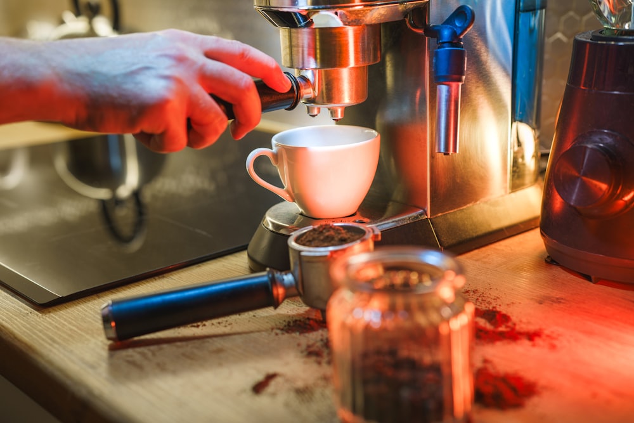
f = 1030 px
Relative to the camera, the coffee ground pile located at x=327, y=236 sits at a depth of 772 millimeters.
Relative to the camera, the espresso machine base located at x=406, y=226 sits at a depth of 891 millimeters.
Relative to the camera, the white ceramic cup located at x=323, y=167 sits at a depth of 859 millimeters.
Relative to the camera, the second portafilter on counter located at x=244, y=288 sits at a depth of 768 millimeters.
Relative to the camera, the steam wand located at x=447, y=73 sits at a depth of 799 millimeters.
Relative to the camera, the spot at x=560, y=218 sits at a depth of 857 millimeters.
